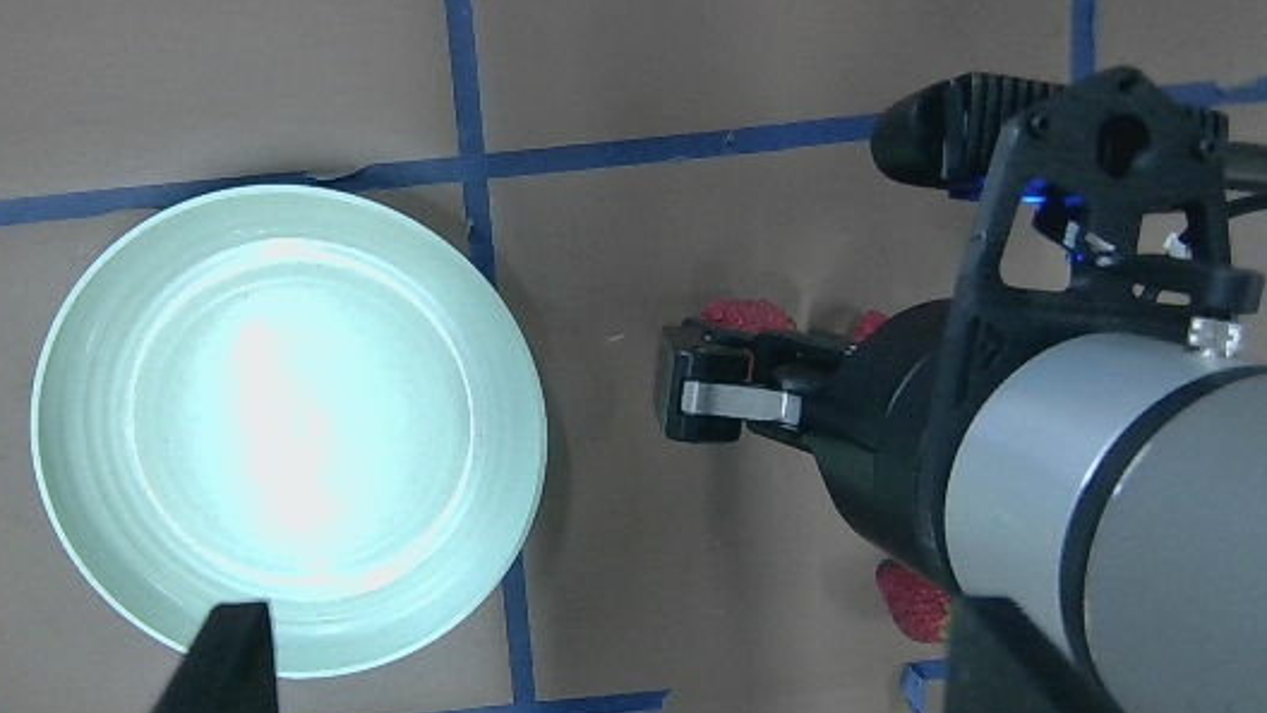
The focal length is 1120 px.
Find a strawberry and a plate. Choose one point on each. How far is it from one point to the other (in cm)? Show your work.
Strawberry: pixel (917, 606), depth ≈ 46.3 cm
Plate: pixel (286, 409), depth ≈ 45.1 cm
Offset across the image ≈ 27.1 cm
Depth offset = 46.3 − 45.1 = 1.2 cm
Straight-line distance = √(offset across the image² + depth offset²) = √(27.1² + 1.2²) = 27.1 cm
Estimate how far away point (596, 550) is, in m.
0.48
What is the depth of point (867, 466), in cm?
27.9
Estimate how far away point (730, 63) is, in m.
0.43
